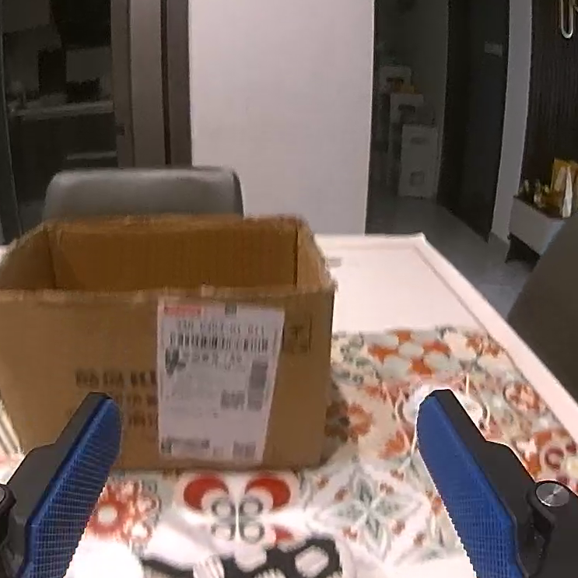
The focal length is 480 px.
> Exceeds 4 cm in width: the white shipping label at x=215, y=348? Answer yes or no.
yes
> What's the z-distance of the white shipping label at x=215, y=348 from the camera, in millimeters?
283
